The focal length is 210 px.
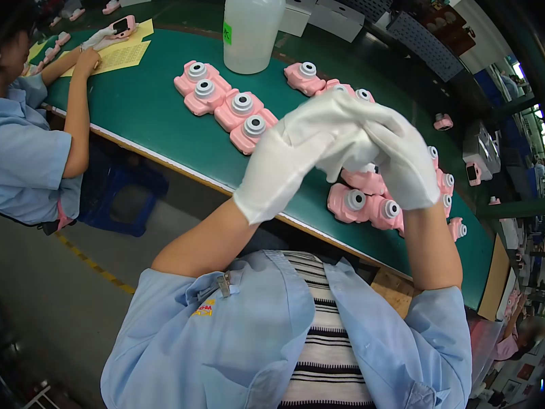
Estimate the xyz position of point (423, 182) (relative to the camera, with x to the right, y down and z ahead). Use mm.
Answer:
(157, -25, 175)

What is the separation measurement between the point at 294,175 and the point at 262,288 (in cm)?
12.6

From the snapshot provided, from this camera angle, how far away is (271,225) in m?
0.570

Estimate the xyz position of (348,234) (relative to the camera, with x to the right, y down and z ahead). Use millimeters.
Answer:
(138, 53, 362)

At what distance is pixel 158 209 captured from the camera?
100.2cm

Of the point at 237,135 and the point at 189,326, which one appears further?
the point at 237,135

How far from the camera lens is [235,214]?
23.5 cm

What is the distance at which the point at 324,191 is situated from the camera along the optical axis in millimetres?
360

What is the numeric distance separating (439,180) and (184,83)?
2.022 ft

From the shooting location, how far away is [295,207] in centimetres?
35.3

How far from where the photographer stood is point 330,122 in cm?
19.5

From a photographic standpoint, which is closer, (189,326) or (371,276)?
(189,326)

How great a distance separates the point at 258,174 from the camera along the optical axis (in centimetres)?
20.2

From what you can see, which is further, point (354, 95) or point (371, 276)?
point (371, 276)

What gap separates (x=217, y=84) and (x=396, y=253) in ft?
1.586

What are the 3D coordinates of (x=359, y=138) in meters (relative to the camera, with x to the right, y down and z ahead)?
(0.089, -0.068, 0.193)

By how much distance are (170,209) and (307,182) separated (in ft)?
3.193

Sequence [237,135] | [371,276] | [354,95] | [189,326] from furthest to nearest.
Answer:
1. [371,276]
2. [354,95]
3. [237,135]
4. [189,326]

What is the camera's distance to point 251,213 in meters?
0.216

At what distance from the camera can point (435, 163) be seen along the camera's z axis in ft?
1.337

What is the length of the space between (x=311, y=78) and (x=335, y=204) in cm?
25.5

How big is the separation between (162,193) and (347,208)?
0.940 m

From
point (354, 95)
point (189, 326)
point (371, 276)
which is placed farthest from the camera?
point (371, 276)
